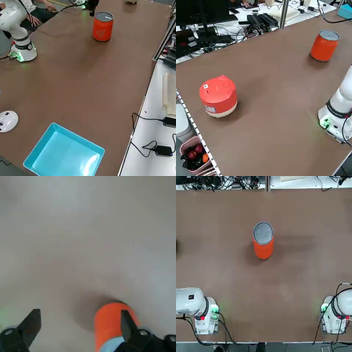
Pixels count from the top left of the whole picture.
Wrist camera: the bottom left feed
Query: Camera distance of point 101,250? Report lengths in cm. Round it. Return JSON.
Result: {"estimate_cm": 55}
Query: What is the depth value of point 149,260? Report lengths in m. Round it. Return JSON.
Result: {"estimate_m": 0.54}
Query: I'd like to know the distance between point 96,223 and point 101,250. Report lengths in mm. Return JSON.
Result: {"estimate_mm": 105}
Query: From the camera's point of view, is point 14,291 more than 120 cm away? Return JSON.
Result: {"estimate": false}
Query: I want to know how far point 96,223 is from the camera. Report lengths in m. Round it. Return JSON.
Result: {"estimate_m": 0.53}
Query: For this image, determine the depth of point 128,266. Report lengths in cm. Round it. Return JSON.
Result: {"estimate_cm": 55}
